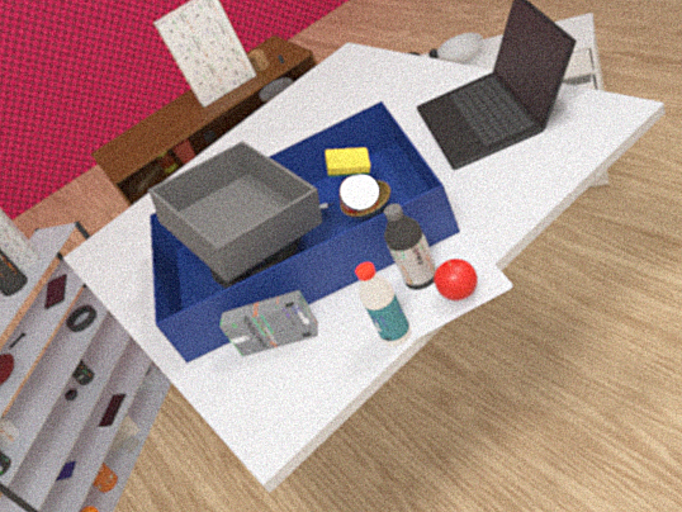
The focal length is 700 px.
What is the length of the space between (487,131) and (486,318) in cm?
93.8

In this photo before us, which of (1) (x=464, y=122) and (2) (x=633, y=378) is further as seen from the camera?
(2) (x=633, y=378)

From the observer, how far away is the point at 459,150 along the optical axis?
1552mm

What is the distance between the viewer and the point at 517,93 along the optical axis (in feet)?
5.272

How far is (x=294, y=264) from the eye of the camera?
51.96 inches

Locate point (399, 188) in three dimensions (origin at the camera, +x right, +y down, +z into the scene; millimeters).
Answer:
(129, -149, 1548)

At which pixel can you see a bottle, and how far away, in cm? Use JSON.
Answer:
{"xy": [408, 249], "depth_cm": 123.5}

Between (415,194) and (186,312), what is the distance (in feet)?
1.778

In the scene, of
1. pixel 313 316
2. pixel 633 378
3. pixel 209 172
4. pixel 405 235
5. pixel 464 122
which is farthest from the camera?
pixel 633 378

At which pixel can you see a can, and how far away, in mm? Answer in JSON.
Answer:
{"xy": [359, 194], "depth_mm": 1496}

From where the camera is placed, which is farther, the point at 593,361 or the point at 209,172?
the point at 593,361

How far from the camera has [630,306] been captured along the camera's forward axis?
2.172 meters

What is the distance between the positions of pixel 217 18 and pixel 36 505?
63.10 inches

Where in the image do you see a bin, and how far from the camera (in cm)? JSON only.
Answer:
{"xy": [236, 205], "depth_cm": 150.4}

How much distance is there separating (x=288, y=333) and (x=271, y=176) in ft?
1.225

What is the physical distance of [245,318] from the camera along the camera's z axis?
4.203 feet

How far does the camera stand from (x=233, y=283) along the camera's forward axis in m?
1.408

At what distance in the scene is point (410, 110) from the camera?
5.818ft

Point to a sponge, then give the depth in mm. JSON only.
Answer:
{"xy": [347, 162], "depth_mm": 1494}

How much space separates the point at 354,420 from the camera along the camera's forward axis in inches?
88.52

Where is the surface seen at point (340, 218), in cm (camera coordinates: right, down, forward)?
(-0.1, -8.2, 154.9)
